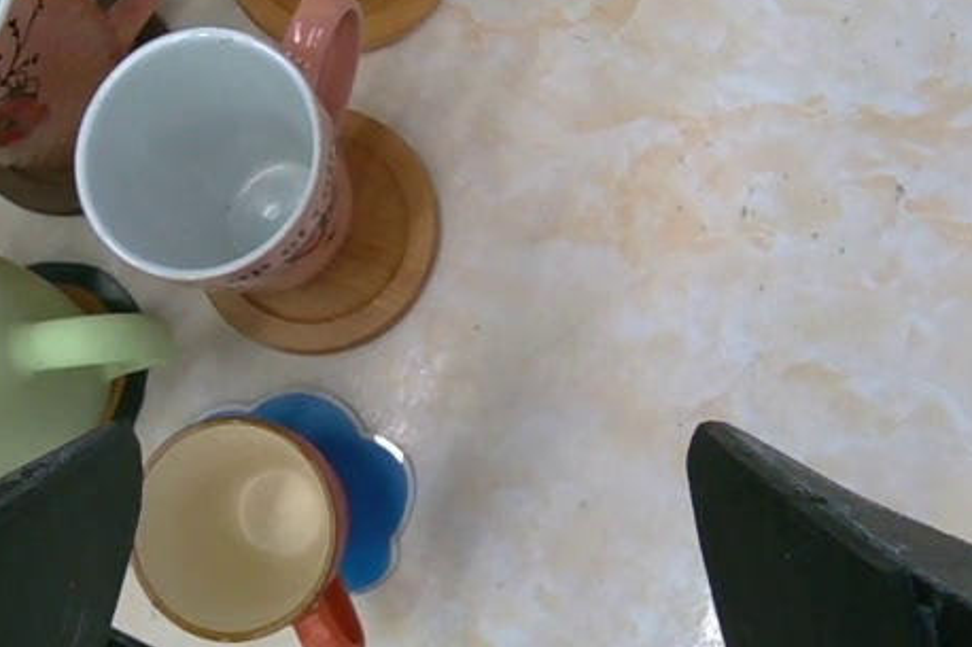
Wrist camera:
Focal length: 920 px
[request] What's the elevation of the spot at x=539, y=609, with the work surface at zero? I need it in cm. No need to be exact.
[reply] It's 0cm up.
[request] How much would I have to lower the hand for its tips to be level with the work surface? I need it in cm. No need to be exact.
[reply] I'd estimate 17cm.
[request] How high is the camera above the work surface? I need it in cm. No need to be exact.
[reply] The camera is at 32cm.
